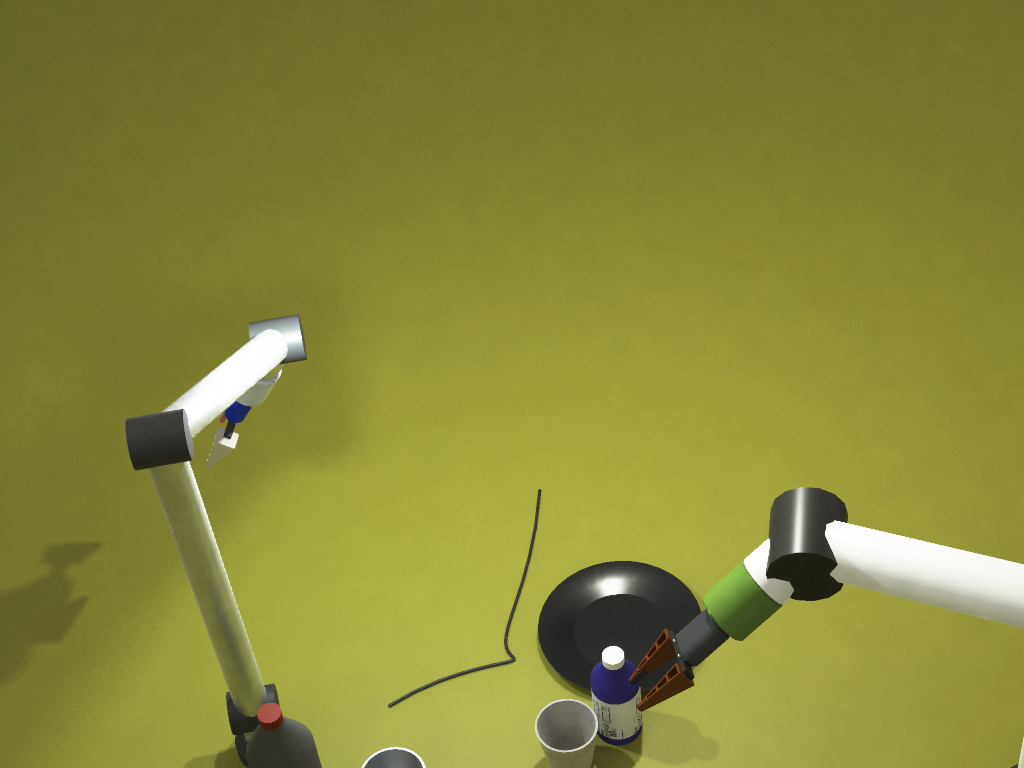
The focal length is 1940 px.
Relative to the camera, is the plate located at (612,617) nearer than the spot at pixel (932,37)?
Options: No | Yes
Yes
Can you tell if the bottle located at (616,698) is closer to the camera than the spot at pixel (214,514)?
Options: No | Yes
Yes
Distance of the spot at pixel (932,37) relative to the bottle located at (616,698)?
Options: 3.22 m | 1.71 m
1.71 m
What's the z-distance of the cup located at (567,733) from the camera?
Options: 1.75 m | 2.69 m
2.69 m
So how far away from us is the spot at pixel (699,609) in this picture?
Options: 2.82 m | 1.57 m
2.82 m
